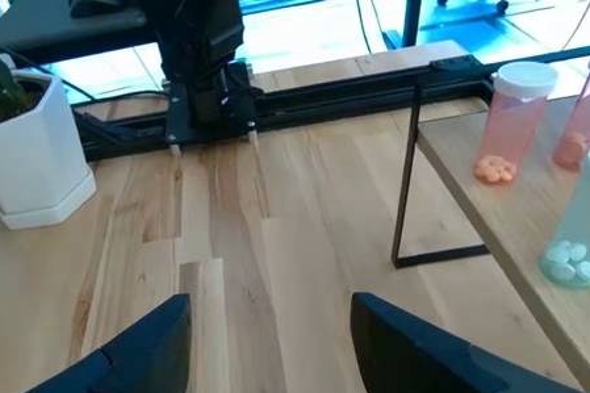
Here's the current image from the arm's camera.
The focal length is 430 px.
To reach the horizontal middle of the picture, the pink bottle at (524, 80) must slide left.
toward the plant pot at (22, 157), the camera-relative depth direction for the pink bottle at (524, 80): farther
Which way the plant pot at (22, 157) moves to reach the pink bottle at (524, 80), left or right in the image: right.
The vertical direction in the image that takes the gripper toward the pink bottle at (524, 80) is up.
